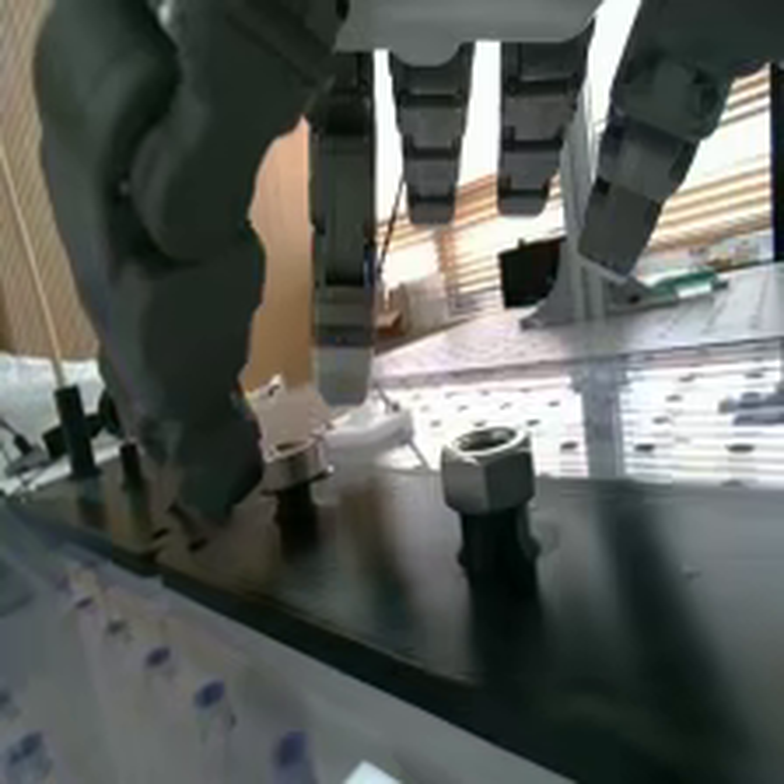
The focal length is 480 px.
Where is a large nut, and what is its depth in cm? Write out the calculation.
Pixel: (488, 470)
Opposite edges: (442, 470), (530, 470)
Size in pixels = 530 - 442 = 88 px
Actual size ≈ 1.7 cm
Depth = focal length × actual size / size in pixels = 480 × 1.7 / 88 = 9.3 cm
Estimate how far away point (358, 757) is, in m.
0.074
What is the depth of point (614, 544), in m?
0.095
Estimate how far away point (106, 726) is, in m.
0.094
